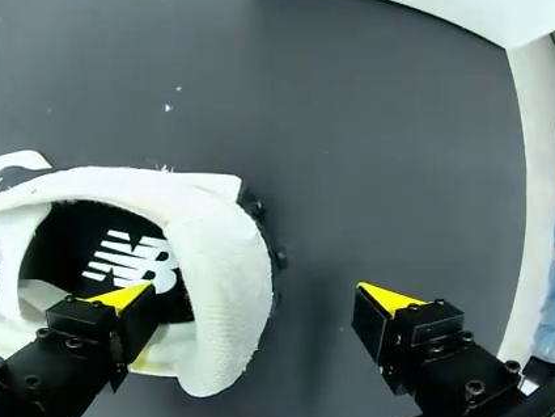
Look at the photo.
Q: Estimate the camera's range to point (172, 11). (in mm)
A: Point (172, 11) sits about 155 mm away.
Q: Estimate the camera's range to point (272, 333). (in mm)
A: Point (272, 333) sits about 177 mm away.
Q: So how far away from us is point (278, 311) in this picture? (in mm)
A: Approximately 176 mm.
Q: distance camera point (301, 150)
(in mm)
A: The depth is 174 mm.
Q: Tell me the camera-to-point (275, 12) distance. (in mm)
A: Roughly 167 mm from the viewpoint.
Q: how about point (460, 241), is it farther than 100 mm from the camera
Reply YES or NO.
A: YES
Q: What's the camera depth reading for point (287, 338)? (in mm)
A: Around 179 mm.
